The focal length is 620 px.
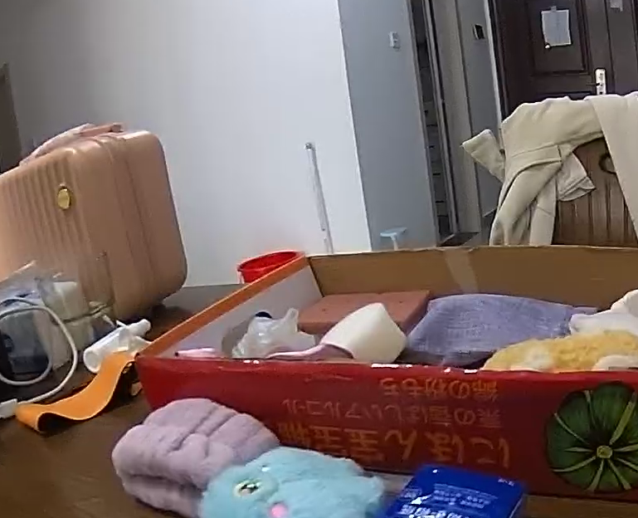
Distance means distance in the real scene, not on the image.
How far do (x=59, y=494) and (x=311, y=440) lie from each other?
193 mm

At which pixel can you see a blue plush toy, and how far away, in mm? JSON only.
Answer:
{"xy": [287, 499], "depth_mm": 256}

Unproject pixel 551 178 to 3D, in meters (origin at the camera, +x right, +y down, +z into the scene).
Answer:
(0.407, -0.158, 1.057)

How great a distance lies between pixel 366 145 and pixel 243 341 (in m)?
2.672

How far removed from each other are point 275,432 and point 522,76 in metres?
4.677

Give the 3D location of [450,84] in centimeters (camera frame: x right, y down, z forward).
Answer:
(83.0, -122.1, 405.3)

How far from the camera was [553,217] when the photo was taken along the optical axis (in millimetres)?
1061

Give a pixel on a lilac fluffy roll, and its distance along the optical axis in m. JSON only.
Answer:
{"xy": [188, 454], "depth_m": 0.306}

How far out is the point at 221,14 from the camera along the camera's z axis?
3.106 meters

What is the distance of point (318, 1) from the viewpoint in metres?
2.814

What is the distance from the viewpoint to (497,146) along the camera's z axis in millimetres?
1164

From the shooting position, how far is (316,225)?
3.159m

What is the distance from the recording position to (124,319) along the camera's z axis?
0.714 metres

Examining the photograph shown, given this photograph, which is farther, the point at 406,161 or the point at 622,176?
the point at 406,161

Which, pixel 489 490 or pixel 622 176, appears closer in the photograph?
pixel 489 490

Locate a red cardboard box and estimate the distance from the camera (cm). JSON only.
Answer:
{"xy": [411, 424], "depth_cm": 29.2}

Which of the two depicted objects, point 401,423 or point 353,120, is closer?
point 401,423

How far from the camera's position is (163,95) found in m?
3.451

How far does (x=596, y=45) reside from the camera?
411.7cm

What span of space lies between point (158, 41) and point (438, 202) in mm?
1990
